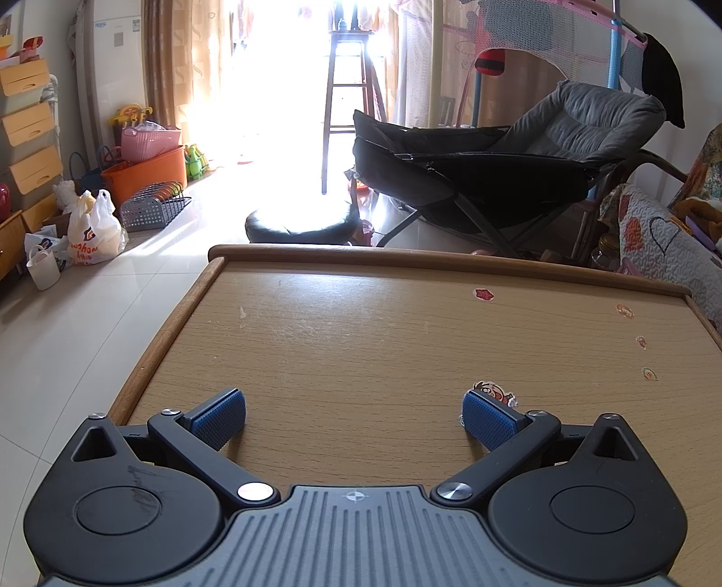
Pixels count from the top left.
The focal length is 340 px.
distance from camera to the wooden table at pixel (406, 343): 0.20 m.
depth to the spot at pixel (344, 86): 1.46 m.
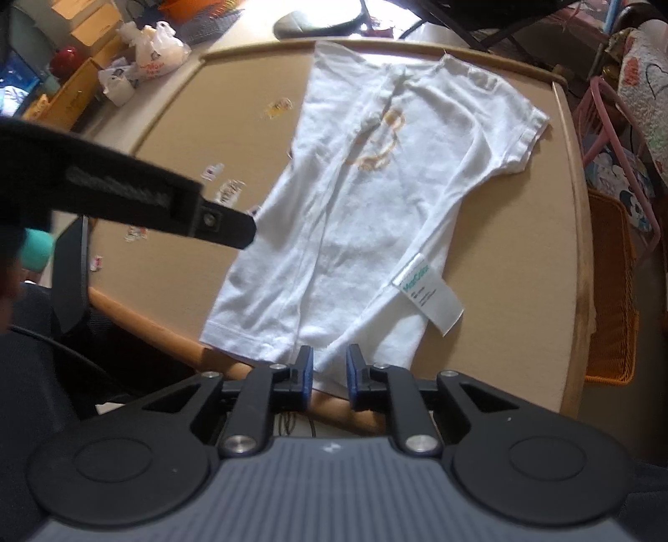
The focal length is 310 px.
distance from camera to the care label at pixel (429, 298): 0.18 m.
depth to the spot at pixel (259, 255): 0.21 m.
